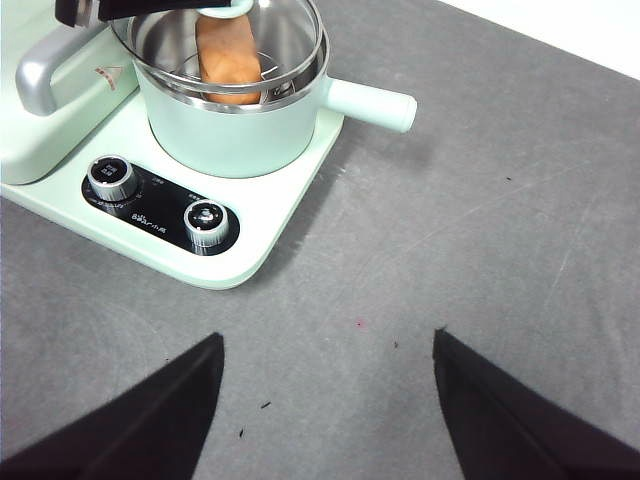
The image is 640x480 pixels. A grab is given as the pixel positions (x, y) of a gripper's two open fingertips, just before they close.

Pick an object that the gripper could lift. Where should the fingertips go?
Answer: [[71, 162], [162, 201]]

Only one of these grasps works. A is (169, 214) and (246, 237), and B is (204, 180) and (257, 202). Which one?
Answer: A

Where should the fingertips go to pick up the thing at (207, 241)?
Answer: [[172, 231], [243, 223]]

